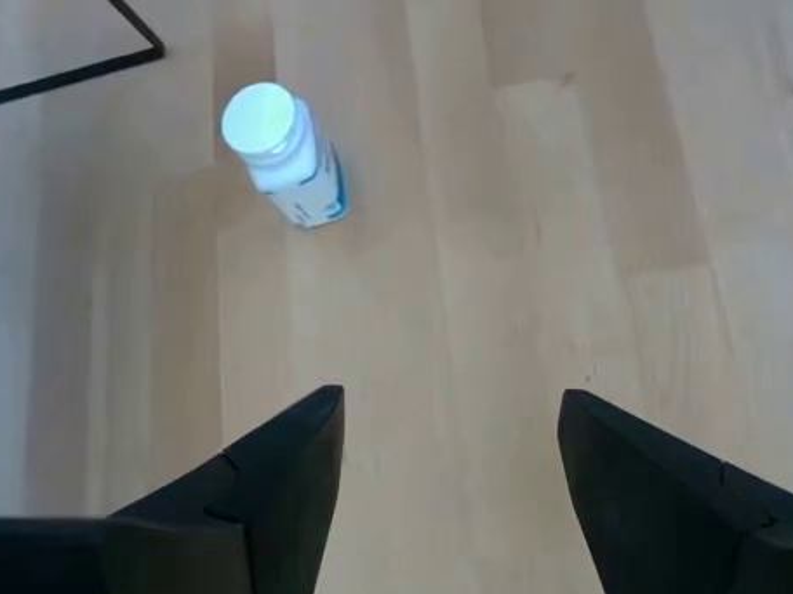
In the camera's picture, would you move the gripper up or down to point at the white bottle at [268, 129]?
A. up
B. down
A
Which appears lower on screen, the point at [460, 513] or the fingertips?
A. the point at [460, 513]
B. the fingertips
A
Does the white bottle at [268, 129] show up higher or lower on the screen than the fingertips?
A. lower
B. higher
B
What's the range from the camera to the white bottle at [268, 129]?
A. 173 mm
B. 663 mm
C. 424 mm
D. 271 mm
D
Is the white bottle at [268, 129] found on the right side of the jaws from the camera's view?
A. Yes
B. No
B
